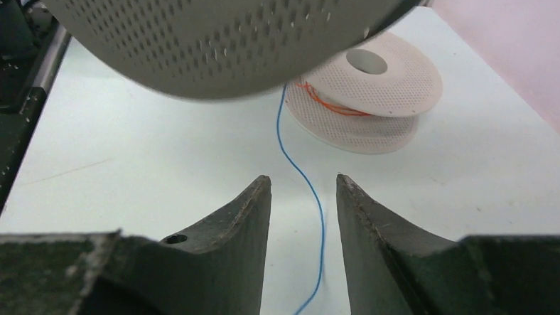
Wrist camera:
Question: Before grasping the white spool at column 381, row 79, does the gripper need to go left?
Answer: No

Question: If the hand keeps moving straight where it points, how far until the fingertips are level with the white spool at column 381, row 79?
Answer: Around 21.0 centimetres forward.

